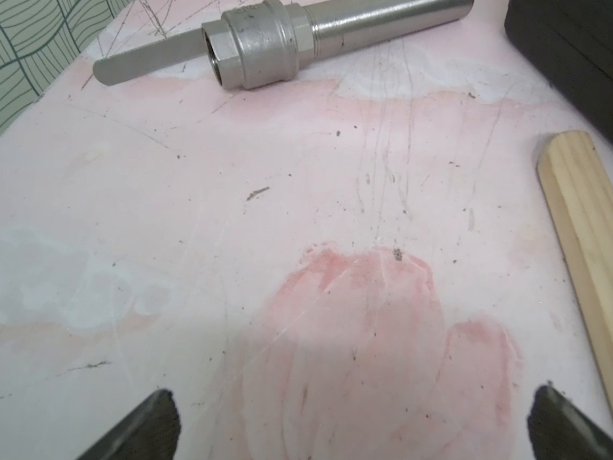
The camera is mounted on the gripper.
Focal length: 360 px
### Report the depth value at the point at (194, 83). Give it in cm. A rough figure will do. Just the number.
26

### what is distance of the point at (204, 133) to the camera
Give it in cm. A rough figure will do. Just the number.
23

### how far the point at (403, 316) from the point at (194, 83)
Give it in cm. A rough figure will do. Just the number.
20

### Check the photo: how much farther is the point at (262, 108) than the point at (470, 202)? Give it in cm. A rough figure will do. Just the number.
6

